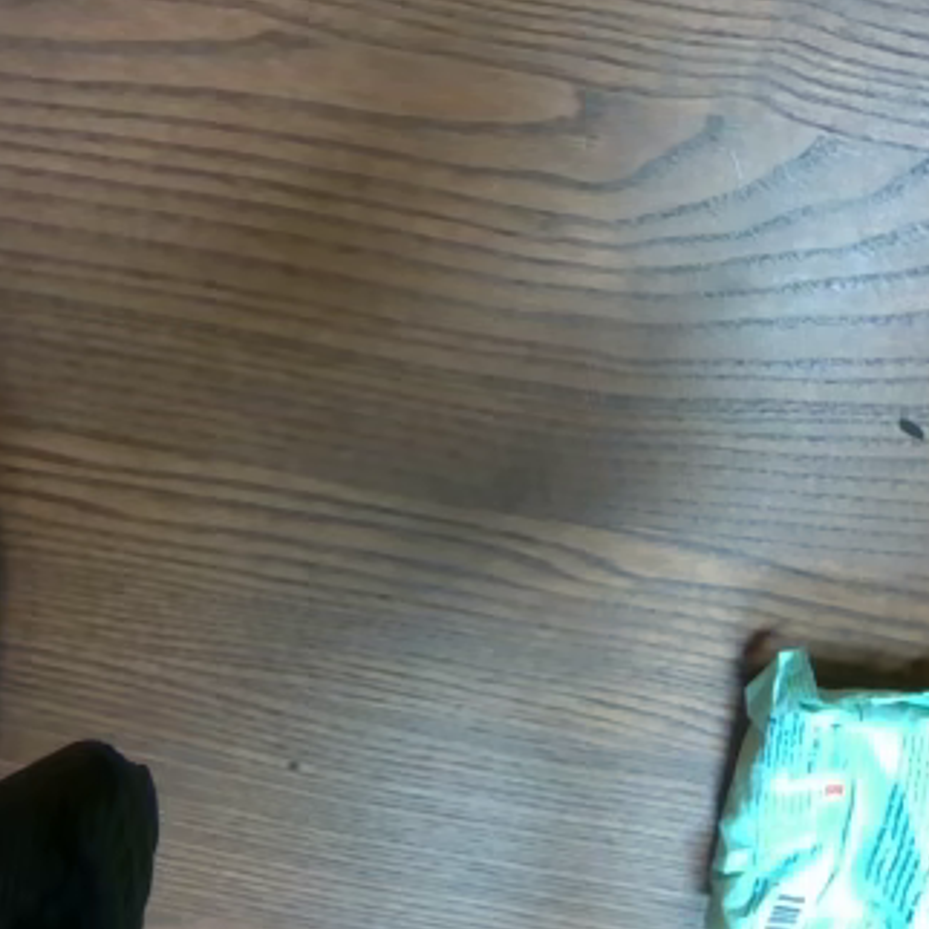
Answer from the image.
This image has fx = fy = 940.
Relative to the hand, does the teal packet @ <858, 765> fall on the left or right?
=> Right.
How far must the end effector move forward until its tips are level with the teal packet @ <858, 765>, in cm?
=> 13.4 cm.
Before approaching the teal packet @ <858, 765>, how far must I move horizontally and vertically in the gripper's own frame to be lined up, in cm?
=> Right: 7.8 cm, down: 12.3 cm.
